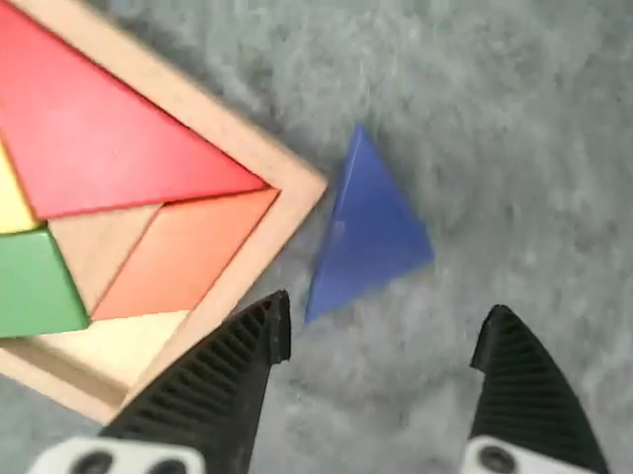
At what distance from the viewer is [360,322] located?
0.16 m

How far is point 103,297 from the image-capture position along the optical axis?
0.479 ft

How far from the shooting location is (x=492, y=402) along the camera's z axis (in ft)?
0.29

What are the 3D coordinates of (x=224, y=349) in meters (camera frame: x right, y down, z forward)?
(-0.020, 0.026, 0.101)

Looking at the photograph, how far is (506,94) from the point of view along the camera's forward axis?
12.9cm

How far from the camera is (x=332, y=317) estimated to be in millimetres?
159

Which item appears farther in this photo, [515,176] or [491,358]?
[515,176]

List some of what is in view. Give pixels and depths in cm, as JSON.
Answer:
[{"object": "purple triangle", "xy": [366, 232], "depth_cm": 13.7}, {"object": "square wooden tray", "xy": [298, 184], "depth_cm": 13.2}]

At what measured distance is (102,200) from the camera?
133mm

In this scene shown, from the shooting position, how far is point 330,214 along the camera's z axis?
5.60 inches

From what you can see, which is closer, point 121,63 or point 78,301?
point 121,63

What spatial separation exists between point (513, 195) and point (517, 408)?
0.07 m

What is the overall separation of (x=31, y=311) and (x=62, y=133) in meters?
0.06

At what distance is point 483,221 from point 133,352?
130mm

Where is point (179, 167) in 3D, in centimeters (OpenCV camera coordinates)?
(-3.8, -1.8, 12.9)

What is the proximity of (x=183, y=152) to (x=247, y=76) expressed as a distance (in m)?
0.03

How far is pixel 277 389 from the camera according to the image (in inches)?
6.74

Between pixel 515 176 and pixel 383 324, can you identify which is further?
pixel 383 324
